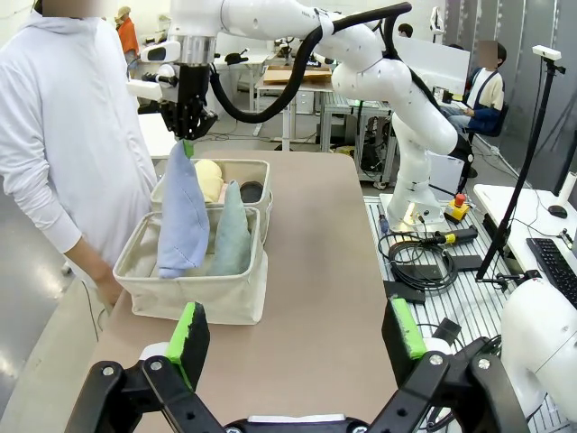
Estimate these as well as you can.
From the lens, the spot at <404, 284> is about 89 cm away.
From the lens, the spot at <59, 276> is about 181 cm away.
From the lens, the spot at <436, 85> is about 225 cm away.
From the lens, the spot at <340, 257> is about 78 cm away.
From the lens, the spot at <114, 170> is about 71 cm away.
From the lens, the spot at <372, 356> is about 56 cm away.
